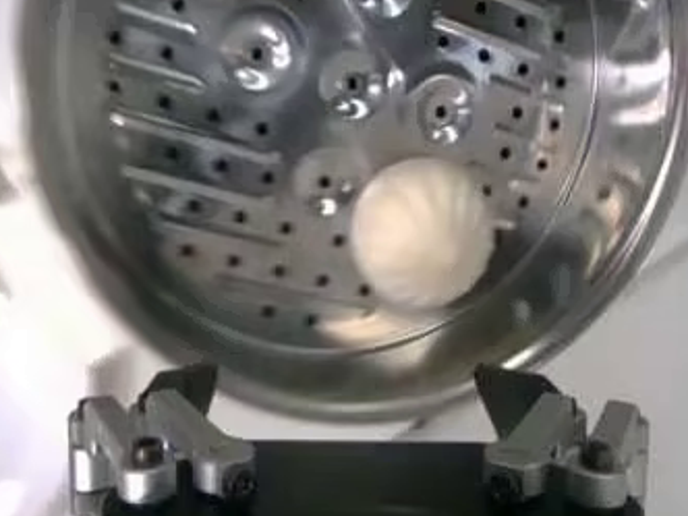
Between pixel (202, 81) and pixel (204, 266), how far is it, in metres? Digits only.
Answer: 0.092
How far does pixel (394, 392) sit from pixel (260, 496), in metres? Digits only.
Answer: 0.174
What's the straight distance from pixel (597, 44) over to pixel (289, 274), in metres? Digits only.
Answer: 0.205
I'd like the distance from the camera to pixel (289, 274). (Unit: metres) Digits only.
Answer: 0.361
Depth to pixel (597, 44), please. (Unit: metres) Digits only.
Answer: 0.367
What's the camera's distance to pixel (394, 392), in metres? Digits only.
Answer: 0.315
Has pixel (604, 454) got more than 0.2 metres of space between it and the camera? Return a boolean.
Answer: false
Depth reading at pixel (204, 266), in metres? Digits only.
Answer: 0.349
